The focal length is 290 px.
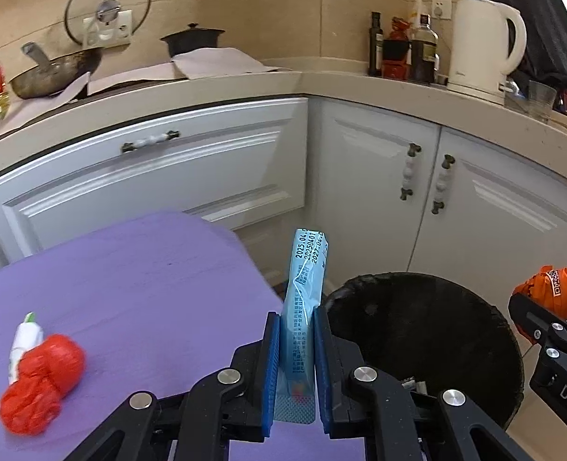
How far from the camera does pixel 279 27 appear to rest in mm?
843

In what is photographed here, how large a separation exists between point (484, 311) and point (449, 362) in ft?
0.306

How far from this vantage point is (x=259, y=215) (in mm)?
751

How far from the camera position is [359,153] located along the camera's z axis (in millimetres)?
630

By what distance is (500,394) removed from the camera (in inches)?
9.15

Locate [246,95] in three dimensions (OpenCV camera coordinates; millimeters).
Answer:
(-86, -307, 605)

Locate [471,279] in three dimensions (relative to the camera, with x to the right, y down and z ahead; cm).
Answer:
(36.6, 9.1, 47.1)

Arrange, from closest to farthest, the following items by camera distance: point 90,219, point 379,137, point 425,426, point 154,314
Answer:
point 425,426 → point 154,314 → point 90,219 → point 379,137

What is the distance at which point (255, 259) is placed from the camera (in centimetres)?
89.1

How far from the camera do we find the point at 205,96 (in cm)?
55.4

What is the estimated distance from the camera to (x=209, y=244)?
1.056 ft

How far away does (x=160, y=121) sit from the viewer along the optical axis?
1.637ft

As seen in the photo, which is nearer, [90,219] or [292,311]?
[292,311]

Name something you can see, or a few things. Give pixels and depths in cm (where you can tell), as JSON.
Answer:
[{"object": "wok", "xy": [52, 69]}, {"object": "purple table", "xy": [141, 290], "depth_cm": 25.2}, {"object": "black pot", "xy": [193, 38], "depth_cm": 68.7}, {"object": "crumpled red bag", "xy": [43, 384]}, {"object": "light blue packet", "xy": [305, 281], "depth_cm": 12.1}, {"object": "white kettle", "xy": [485, 45], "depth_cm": 42.0}]

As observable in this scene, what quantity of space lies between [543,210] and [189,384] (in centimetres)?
51.5

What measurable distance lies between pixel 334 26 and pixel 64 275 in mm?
904

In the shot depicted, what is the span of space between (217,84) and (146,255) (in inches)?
16.89

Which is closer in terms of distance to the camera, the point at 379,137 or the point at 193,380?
the point at 193,380
